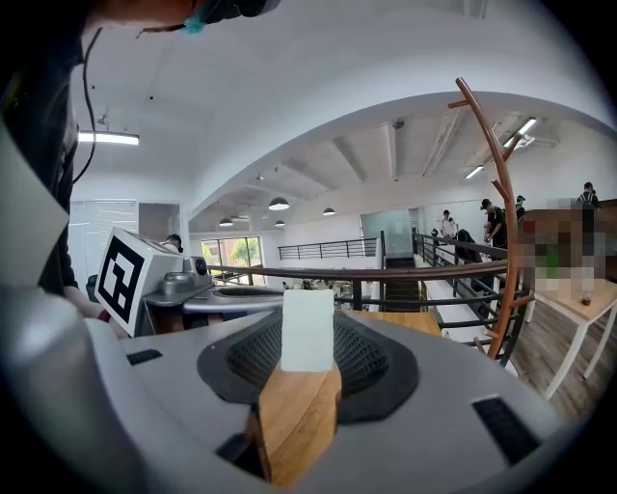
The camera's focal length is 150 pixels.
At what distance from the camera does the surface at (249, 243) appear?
686.4 centimetres
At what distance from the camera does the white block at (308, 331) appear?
9.6 centimetres
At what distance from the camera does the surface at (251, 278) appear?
165.2 centimetres
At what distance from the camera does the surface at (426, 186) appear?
462.0 centimetres
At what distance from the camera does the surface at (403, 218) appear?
565.4 centimetres
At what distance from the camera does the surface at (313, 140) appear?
112.8 centimetres
